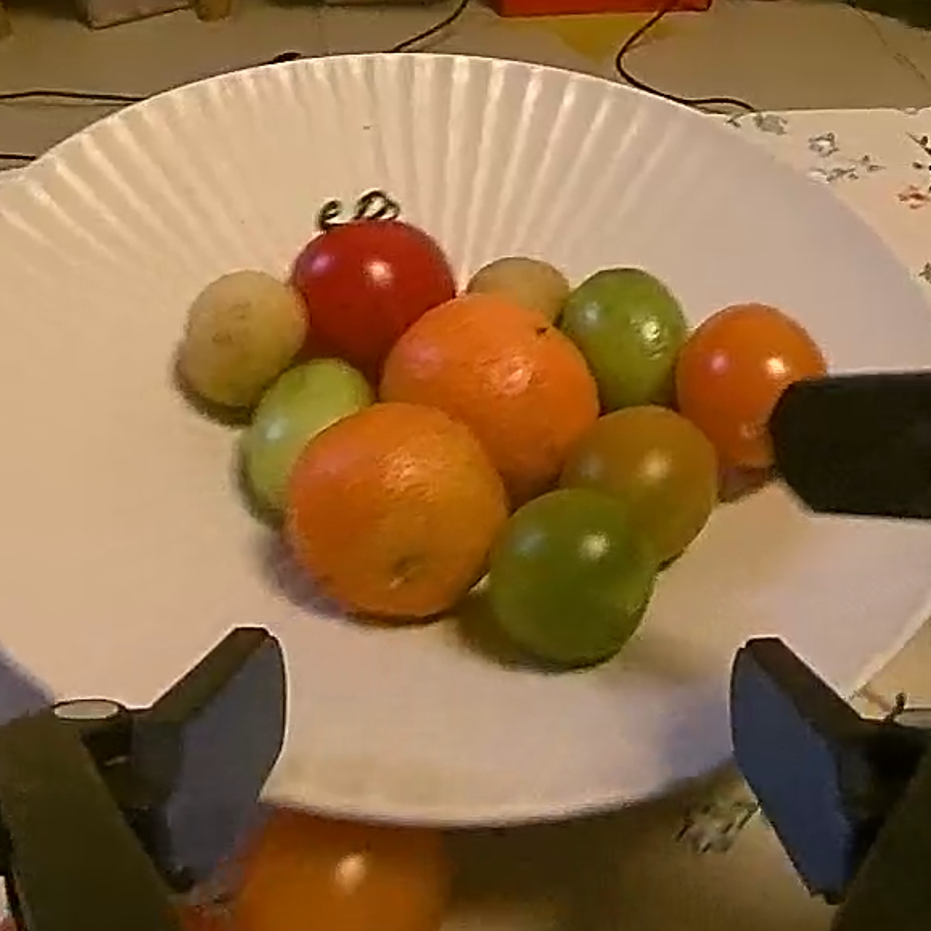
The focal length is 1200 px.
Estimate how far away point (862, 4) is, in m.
1.225
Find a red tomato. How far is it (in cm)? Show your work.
Pixel: (745, 354)
Opposite edges: (709, 438), (780, 312)
Span in the image = sqrt((780 - 709)^2 + (438 - 312)^2) = 145 px
Real span ≈ 2.8 cm
Distance = focal length * real span / span in the image = 1200 * 2.8 / 145 = 23.2 cm
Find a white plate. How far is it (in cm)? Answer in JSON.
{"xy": [82, 515], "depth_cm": 20.2}
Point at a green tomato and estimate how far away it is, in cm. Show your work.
Pixel: (574, 573)
Opposite edges: (532, 654), (610, 498)
Span in the image = sqrt((610 - 532)^2 + (654 - 498)^2) = 174 px
Real span ≈ 2.8 cm
Distance = focal length * real span / span in the image = 1200 * 2.8 / 174 = 19.3 cm
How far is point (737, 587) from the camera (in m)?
0.206
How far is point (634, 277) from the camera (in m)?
0.247
